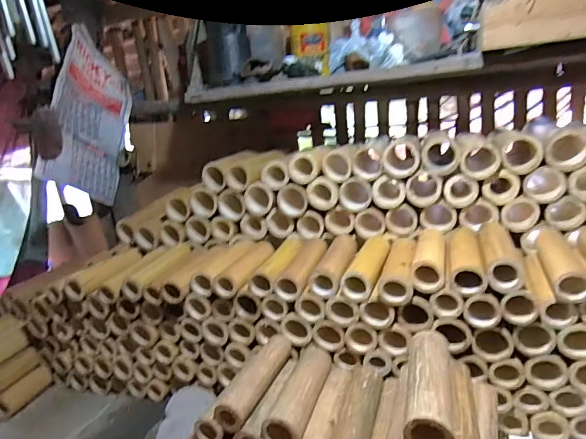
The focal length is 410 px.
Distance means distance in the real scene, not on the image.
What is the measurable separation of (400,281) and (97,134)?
0.93 metres

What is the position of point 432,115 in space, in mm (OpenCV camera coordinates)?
(354, -265, 1046)

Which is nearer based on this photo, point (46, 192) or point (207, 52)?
point (207, 52)

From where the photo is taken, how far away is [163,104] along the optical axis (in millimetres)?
1278

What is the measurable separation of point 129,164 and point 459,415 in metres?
1.04

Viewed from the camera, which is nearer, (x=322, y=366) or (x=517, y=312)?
(x=517, y=312)

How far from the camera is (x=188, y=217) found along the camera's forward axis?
94.7 cm

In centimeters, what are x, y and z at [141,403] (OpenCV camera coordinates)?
(-31.9, 38.8, 86.7)

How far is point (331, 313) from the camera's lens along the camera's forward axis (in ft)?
2.27

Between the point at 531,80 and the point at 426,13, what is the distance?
0.32 m

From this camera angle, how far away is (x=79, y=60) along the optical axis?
3.499 ft

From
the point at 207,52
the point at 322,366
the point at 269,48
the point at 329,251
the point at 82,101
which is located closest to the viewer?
the point at 322,366

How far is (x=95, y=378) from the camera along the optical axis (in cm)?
93.9

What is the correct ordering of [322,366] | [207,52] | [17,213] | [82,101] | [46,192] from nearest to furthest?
[322,366] → [207,52] → [82,101] → [46,192] → [17,213]

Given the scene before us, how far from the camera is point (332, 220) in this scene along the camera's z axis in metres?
0.85

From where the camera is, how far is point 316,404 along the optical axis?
25.23 inches

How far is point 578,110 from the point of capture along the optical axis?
37.29 inches

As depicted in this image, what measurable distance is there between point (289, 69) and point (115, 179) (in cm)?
63.3

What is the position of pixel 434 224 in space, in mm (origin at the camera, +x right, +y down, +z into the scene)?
(281, 10, 816)

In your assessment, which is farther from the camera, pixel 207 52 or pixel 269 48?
pixel 269 48

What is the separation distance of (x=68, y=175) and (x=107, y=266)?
0.30m

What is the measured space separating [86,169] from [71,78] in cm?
22.9

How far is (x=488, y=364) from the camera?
641 millimetres
